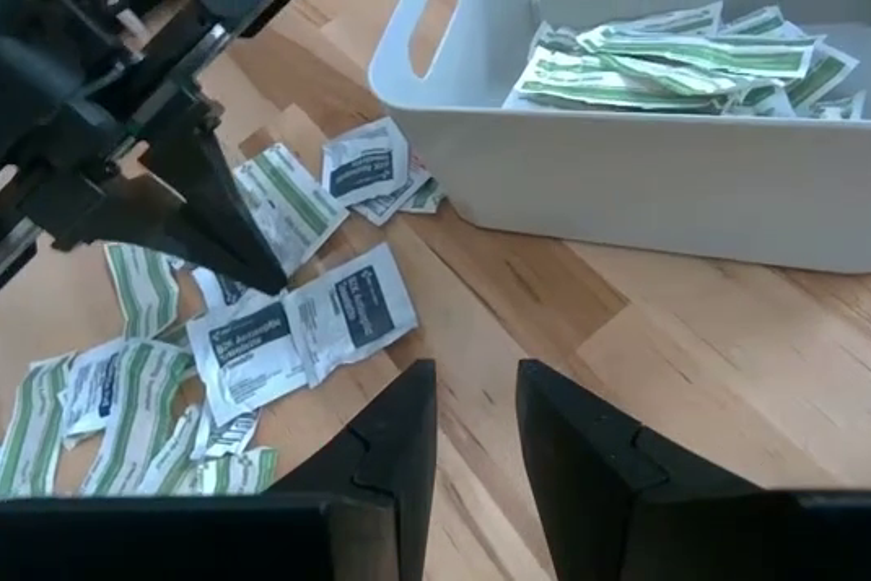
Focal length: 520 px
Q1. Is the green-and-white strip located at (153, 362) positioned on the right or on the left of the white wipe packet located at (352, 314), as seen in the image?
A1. Left.

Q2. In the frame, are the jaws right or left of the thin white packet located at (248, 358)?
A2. Right.

